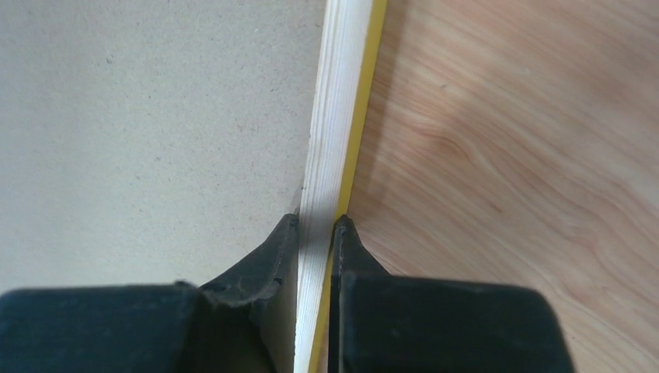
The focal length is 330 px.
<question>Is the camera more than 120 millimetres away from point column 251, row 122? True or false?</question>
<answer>true</answer>
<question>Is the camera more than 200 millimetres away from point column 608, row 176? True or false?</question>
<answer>false</answer>
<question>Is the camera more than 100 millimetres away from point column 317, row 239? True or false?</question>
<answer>true</answer>
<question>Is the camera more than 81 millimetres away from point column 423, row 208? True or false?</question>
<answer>true</answer>
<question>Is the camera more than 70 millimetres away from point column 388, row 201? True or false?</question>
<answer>true</answer>
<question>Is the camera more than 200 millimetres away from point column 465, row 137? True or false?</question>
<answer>false</answer>
